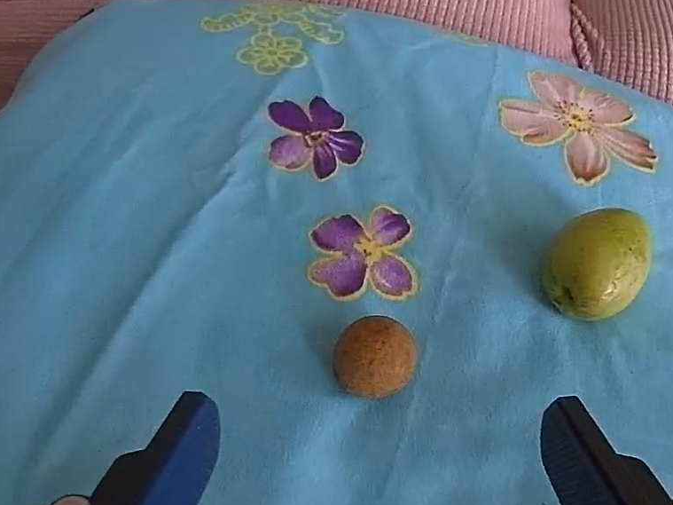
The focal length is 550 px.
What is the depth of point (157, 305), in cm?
17.6
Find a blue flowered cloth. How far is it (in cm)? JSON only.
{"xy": [200, 186], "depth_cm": 20.8}
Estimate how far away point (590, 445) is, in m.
0.089
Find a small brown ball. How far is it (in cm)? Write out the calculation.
Pixel: (373, 359)
Opposite edges: (332, 357), (416, 357)
Span in the image = 416 - 332 = 84 px
Physical span ≈ 2.6 cm
Distance = focal length * physical span / span in the image = 550 * 2.6 / 84 = 17.0 cm
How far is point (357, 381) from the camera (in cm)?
16.2
